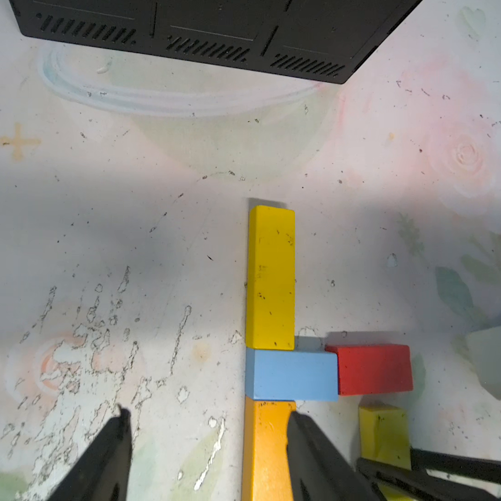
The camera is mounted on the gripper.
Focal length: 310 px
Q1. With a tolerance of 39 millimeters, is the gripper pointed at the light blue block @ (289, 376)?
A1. no

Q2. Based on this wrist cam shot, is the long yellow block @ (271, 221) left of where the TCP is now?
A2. no

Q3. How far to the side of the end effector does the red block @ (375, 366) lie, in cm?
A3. My estimate is 11.4 centimeters to the right.

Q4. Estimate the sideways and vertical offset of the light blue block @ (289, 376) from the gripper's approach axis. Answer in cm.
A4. The gripper should go 5.0 centimeters to the right and 7.4 centimeters down.

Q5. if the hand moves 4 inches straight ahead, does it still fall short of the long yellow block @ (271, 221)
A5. yes

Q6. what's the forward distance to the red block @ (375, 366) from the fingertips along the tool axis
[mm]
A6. Still 91 millimeters.

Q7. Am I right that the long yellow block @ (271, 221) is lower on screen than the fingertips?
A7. No.

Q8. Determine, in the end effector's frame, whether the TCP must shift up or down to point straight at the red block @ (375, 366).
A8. In gripper coordinates, the vertical direction toward the red block @ (375, 366) is down.

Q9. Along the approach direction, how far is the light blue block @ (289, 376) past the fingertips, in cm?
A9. 7.6 centimeters from the fingertips.

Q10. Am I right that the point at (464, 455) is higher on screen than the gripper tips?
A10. No.

